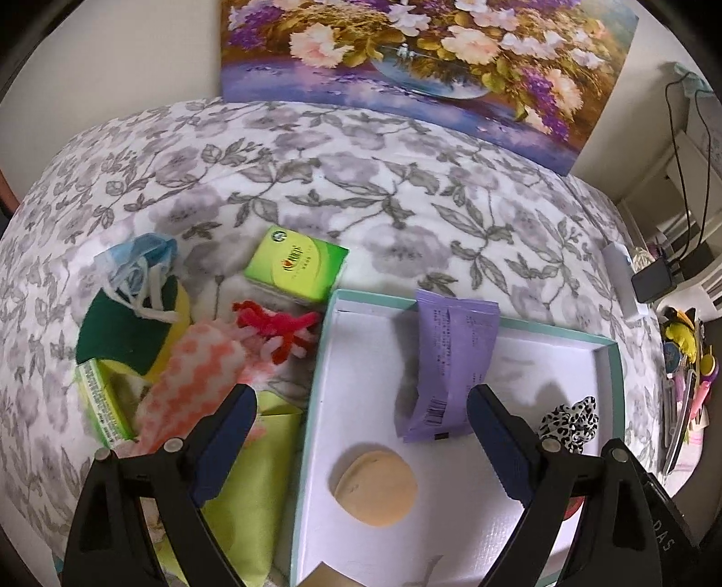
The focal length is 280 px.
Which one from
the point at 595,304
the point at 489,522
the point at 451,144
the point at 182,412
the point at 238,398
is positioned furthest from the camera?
the point at 451,144

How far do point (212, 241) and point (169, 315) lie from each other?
100 mm

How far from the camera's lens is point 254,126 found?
30.4cm

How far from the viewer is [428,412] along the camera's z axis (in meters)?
0.155

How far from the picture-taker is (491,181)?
1.007 ft

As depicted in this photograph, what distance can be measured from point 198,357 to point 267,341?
48 millimetres

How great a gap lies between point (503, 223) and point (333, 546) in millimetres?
338

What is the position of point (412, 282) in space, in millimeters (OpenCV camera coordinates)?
(42, -9, 225)

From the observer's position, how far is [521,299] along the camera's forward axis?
236mm

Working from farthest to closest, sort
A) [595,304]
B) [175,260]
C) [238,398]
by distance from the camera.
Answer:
1. [595,304]
2. [175,260]
3. [238,398]

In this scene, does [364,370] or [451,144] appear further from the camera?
[451,144]

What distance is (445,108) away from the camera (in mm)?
331

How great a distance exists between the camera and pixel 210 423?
0.244 ft

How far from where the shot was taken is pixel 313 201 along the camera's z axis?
250 mm

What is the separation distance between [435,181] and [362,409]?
0.774 feet

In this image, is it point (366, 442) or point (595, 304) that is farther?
point (595, 304)

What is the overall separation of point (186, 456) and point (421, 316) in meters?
0.151

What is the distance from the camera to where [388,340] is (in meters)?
0.198

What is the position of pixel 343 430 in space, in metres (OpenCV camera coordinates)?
(-0.011, 0.089, 0.166)

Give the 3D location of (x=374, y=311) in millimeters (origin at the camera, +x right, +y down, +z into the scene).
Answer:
(10, 13, 199)

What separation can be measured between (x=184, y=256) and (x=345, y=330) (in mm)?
156

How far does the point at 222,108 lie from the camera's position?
12.81 inches

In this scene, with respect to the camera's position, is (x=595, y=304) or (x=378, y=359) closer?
(x=378, y=359)
